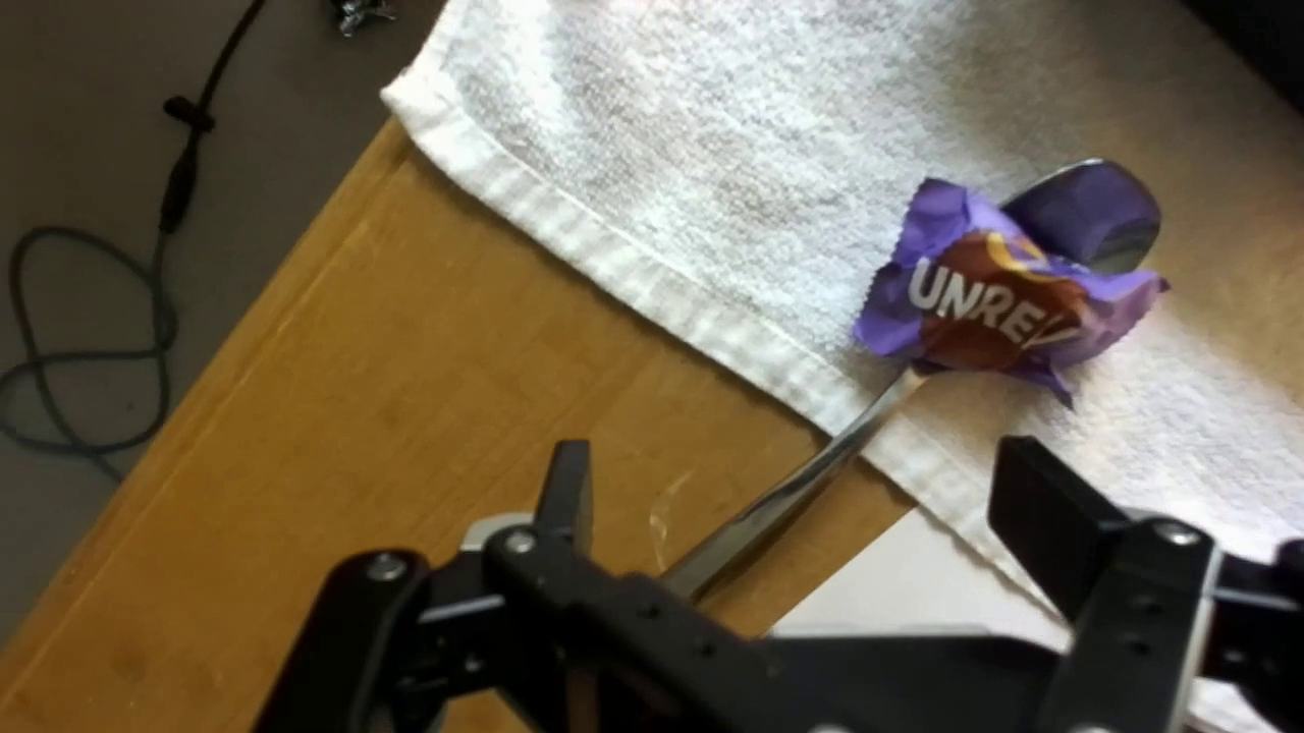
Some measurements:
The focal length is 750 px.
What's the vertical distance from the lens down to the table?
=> Around 20.7cm.
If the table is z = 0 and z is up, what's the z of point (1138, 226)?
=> Around 2.1cm.
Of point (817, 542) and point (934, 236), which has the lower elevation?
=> Point (817, 542).
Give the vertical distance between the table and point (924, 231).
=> Around 2.6cm.
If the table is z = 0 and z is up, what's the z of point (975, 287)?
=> Around 3.4cm.
